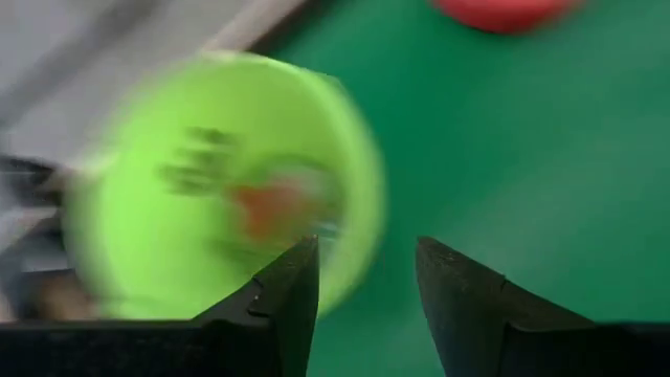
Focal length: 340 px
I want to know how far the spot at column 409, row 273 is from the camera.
10.4 inches
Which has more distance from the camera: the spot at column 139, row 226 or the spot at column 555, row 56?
the spot at column 555, row 56
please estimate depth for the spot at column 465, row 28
11.7 inches
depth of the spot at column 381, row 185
11.0 inches
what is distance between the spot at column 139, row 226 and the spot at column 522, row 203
10.8 inches
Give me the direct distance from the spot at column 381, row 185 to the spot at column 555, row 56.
7.4 inches
